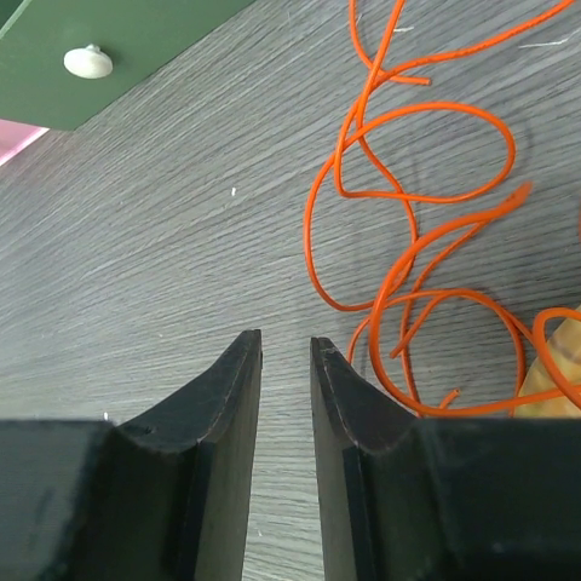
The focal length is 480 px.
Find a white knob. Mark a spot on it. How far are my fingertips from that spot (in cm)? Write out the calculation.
Where the fingertips would meet: pixel (283, 347), depth ~ 14.9 cm
White knob: pixel (87, 63), depth ~ 21.8 cm
Ahead = object depth - fingertip depth = 21.8 - 14.9 = 6.9 cm
Right of the fingertips ~ -9.2 cm
Down from the fingertips ~ -12.3 cm
Distance = sqrt(ahead**2 + right**2 + down**2) = sqrt(6.9**2 + (-9.2)**2 + (-12.3)**2) = 16.8 cm
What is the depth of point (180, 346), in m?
0.24
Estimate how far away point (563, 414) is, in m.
0.11
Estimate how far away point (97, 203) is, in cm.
29.0
